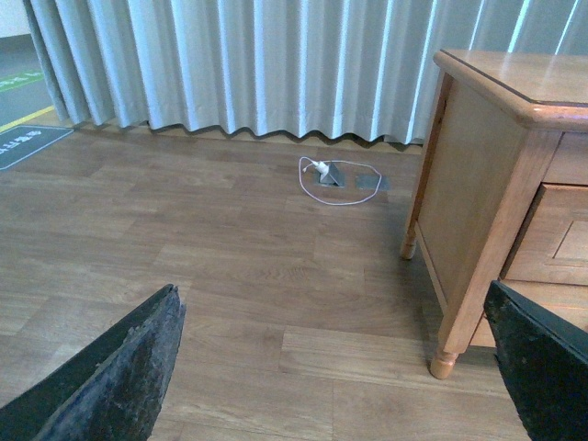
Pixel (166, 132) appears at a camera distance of 1704 mm.
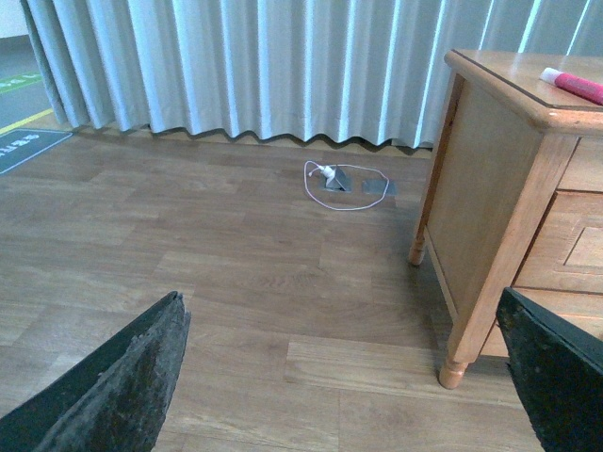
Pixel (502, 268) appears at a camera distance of 504 mm.
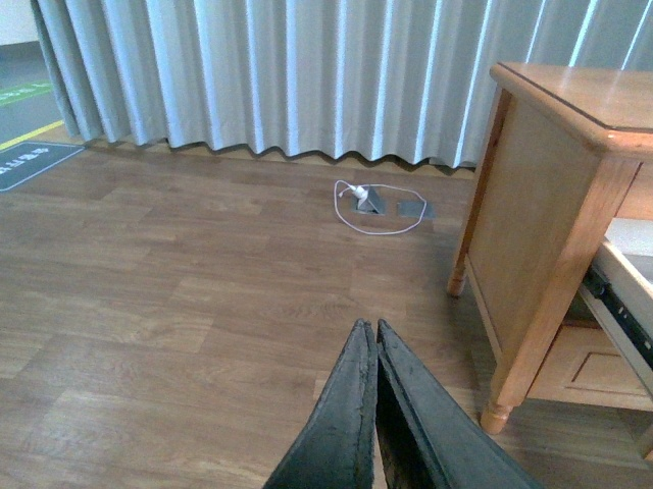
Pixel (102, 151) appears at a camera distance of 1665 mm.
